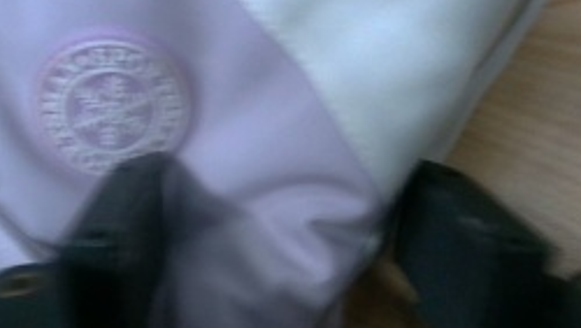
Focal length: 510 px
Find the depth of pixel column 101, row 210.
It's about 7.2 cm away.
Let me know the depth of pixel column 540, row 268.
Pixel column 540, row 268 sits about 7.0 cm away.
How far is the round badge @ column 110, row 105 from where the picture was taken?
That's 9.0 cm.
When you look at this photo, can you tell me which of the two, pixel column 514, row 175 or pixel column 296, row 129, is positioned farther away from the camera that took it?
That's pixel column 514, row 175.
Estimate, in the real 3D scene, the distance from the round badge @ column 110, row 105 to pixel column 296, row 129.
They're about 3.5 cm apart.
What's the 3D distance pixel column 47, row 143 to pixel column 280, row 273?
That's roughly 5.5 cm.
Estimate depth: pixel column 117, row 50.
8.8 cm from the camera.
